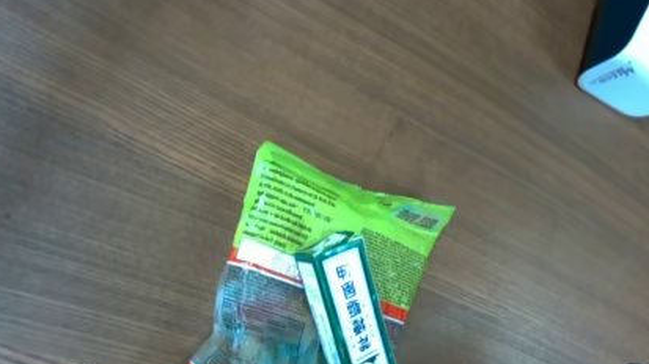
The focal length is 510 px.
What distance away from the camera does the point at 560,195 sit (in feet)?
1.35

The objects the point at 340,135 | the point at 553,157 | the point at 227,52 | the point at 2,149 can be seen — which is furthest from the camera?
the point at 553,157

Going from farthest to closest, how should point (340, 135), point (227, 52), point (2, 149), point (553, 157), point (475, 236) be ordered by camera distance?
point (553, 157), point (475, 236), point (340, 135), point (227, 52), point (2, 149)

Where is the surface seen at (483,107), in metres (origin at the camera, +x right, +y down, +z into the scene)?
(0.122, -0.057, 0.387)

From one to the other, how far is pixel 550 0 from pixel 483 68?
0.10m

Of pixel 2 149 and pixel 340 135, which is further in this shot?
pixel 340 135

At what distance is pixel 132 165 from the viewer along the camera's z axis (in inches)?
11.64

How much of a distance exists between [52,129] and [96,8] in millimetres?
71

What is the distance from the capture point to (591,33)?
43.1 centimetres

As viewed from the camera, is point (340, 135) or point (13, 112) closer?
point (13, 112)

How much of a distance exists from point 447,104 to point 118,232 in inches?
9.35

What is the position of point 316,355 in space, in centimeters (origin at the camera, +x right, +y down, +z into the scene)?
(-0.4, 10.2, 29.6)

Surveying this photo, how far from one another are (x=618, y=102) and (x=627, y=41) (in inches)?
2.79

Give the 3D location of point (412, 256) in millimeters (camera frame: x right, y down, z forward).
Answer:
(59, 50, 335)

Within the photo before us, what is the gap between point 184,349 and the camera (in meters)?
0.30

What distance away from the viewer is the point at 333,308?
283 millimetres

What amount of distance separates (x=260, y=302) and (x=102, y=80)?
0.492 feet

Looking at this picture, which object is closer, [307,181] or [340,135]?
[307,181]

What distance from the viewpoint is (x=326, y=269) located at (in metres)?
0.28

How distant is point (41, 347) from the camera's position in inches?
10.77

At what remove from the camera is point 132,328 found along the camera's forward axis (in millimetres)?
290

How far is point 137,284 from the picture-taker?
0.957ft

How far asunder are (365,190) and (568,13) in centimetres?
25.6
